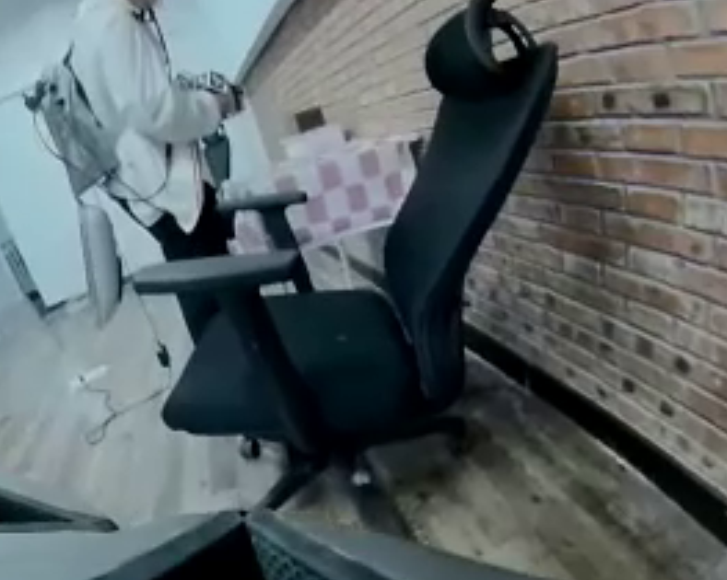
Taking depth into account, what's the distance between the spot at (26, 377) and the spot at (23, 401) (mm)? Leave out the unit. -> 431
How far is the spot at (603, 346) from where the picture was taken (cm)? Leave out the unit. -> 95.8
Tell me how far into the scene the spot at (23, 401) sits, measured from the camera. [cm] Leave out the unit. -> 179.5
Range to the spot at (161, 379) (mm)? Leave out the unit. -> 1777
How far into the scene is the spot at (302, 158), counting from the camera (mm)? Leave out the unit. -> 1515
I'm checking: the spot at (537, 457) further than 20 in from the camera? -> yes
